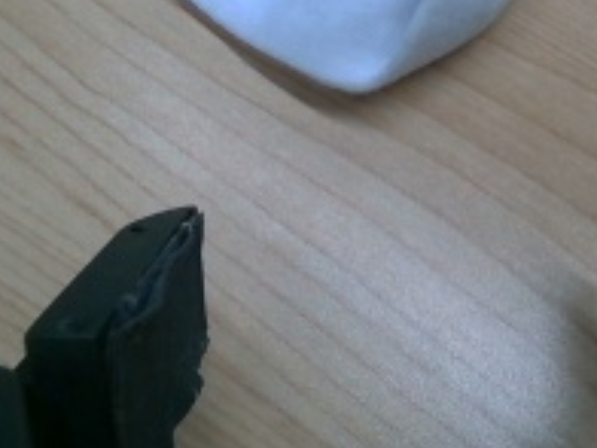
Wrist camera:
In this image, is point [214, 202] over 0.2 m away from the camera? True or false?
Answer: False
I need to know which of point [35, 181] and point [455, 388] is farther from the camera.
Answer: Point [35, 181] lies farther out.
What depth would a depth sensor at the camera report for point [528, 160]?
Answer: 0.123 m.
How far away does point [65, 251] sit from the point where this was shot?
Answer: That's 0.127 m.
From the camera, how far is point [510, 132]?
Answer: Close to 0.126 m.
